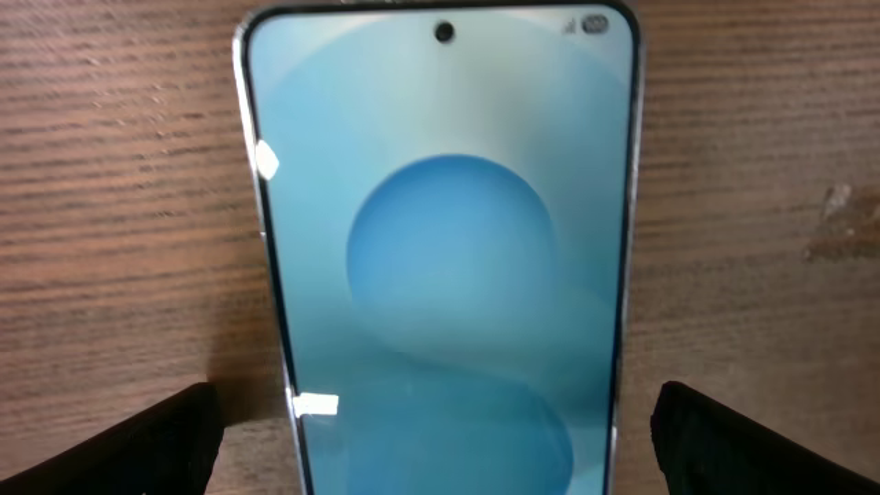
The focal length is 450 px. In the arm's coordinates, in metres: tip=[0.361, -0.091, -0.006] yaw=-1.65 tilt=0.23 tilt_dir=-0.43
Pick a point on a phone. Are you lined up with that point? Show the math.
Phone: pixel (442, 114)
Where the gripper would land: (436, 404)
Offset right in the picture: about 0.001 m
Offset up in the picture: about 0.059 m
Picture right, in the arm's axes = (cos(yaw), sin(yaw)) = (cos(-1.65), sin(-1.65)) = (-0.079, -0.997)
Picture up, in the arm's axes = (-sin(yaw), cos(yaw)) = (0.997, -0.079)
Move = offset right * picture right + offset up * picture up = 0.001 * (-0.079, -0.997) + 0.059 * (0.997, -0.079) = (0.059, -0.006) m
Target = tip + move = (0.361, -0.091) + (0.059, -0.006) = (0.420, -0.097) m
Distance to move = sqrt(0.059^2 + (-0.006)^2) = 0.059 m
Lined up (within 0.02 m)? 0.059 >= 0.02, so no
